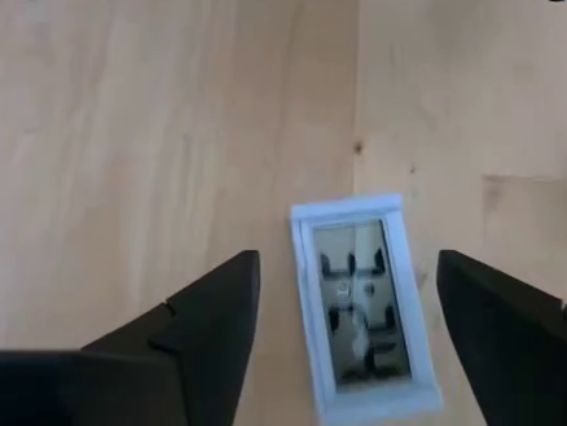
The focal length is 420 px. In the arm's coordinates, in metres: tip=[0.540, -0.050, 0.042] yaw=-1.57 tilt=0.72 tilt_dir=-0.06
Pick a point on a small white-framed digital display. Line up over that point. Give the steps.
Small white-framed digital display: at (359, 308)
Spot straight below the gripper: (343, 275)
Error right in the image ≈ 0.004 m
Error up in the image ≈ -0.009 m
Image right, in the arm's axes = (cos(yaw), sin(yaw)) = (cos(-1.57), sin(-1.57)) = (0.001, -1.000)
Image up, in the arm's axes = (-sin(yaw), cos(yaw)) = (1.000, 0.001)
Move = error right × image right + error up × image up = 0.004 × (0.001, -1.000) + (-0.009) × (1.000, 0.001) = (-0.009, -0.004) m
Target = tip + move = (0.540, -0.050) + (-0.009, -0.004) = (0.531, -0.054) m
Length of the move = √((-0.009)² + (-0.004)²) = 0.010 m
Lined up before the move (within 0.02 m)? 0.010 < 0.02, so yes
